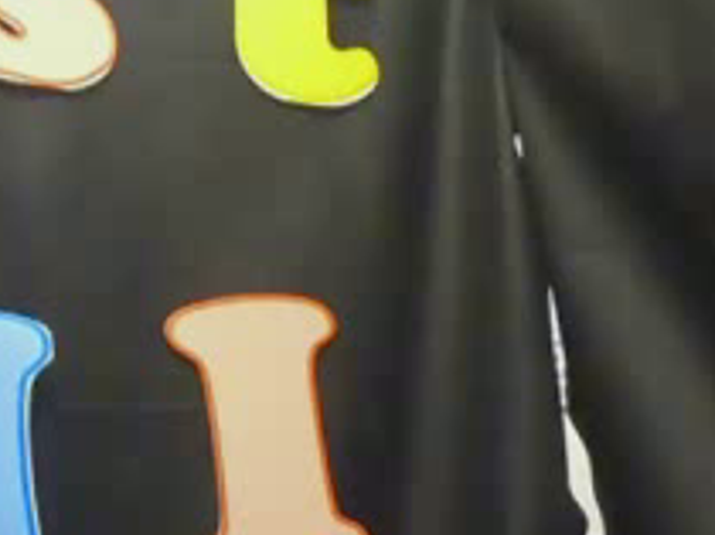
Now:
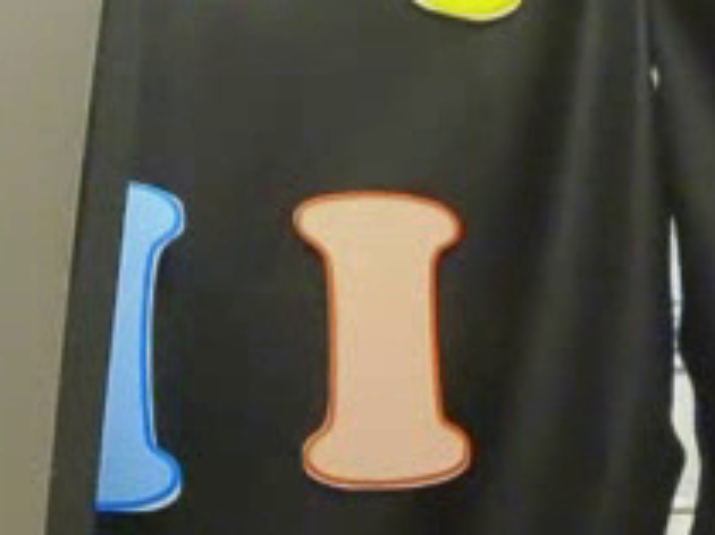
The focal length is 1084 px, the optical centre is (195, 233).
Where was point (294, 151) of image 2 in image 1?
[161, 261]
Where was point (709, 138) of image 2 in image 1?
[580, 208]
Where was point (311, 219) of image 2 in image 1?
[183, 329]
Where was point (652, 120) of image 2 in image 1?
[519, 195]
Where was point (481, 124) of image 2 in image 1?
[348, 215]
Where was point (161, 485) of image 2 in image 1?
out of view
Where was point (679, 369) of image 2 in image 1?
[572, 446]
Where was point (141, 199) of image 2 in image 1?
out of view
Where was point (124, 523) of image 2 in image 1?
out of view
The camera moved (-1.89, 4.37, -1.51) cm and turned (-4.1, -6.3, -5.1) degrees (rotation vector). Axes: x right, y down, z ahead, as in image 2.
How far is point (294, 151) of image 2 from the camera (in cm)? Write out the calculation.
In image 1: (161, 261)
Lens distortion: too large to triangulate
Estimated depth ≈ 97.0 cm
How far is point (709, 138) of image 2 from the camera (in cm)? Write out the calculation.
In image 1: (580, 208)
Lens distortion: too large to triangulate
Estimated depth ≈ 98.1 cm
